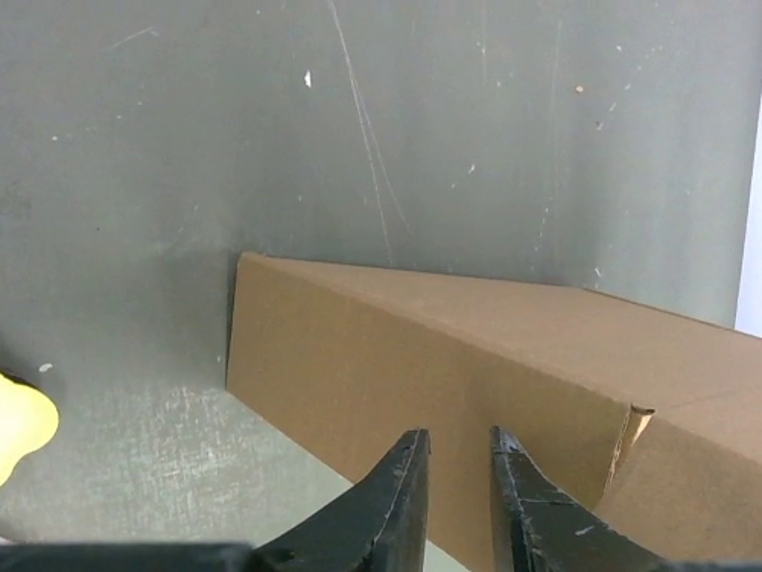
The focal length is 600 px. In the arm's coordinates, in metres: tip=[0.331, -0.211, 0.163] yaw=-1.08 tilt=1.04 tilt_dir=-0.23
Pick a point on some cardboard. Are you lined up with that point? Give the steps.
Cardboard: at (717, 441)
Going straight down, the gripper lands at: (199, 374)
Error right in the picture ≈ 0.015 m
Error up in the picture ≈ 0.008 m, ignoring height (the point only appears below the landing spot because of the viewpoint)
Picture right, in the arm's axes = (cos(yaw), sin(yaw)) = (cos(-1.08), sin(-1.08)) = (0.471, -0.882)
Picture up, in the arm's axes = (-sin(yaw), cos(yaw)) = (0.882, 0.471)
Move = error right * picture right + error up * picture up = 0.015 * (0.471, -0.882) + 0.008 * (0.882, 0.471) = (0.014, -0.009) m
New position = tip + move = (0.331, -0.211) + (0.014, -0.009) = (0.345, -0.220) m
Distance to move = sqrt(0.014^2 + (-0.009)^2) = 0.017 m
Lined up (within 0.02 m)? 0.017 < 0.02, so yes
